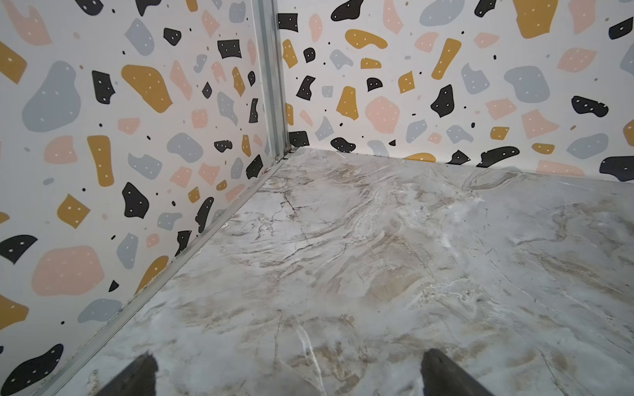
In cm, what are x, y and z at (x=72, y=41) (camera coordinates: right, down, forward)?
(-21.9, -13.1, 22.5)

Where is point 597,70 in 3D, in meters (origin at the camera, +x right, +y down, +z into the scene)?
(0.341, -0.146, 0.385)

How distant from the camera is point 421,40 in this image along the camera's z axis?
424 millimetres

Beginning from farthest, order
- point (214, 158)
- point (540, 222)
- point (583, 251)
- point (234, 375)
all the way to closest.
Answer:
point (214, 158) > point (540, 222) > point (583, 251) > point (234, 375)

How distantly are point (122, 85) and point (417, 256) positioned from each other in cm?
35.3

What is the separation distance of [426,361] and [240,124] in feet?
1.433

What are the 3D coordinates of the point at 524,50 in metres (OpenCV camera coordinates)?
(0.266, -0.178, 0.396)

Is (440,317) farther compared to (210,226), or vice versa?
(210,226)

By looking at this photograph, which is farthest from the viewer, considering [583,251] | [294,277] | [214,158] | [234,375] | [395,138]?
[395,138]

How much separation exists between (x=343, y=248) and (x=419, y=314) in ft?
0.318

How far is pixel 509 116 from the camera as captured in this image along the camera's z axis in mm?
434

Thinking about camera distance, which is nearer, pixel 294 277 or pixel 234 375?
pixel 234 375

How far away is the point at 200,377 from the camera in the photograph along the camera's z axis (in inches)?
7.45

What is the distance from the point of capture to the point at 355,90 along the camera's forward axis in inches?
19.05

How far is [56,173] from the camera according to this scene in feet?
0.729

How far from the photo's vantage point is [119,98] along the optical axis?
0.878ft

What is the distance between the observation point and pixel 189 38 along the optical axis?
13.32 inches

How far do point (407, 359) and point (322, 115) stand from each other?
41.4 centimetres

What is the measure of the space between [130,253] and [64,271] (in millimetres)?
67

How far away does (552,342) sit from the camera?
0.715 feet

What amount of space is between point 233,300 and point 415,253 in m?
0.192

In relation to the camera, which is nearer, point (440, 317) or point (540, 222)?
point (440, 317)

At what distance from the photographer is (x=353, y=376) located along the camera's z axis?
0.630ft
